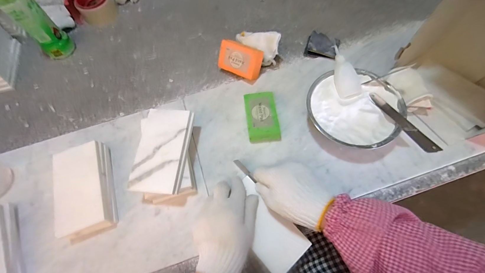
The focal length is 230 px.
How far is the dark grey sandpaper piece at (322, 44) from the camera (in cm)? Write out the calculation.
Opposite edges: (306, 44), (335, 54)
Actual size ≈ 7.1 cm
Apparent size = √((335 - 306)² + (54 - 44)²) = 31 px
Distance = focal length × actual size / apparent size = 230 × 7.1 / 31 = 52.7 cm
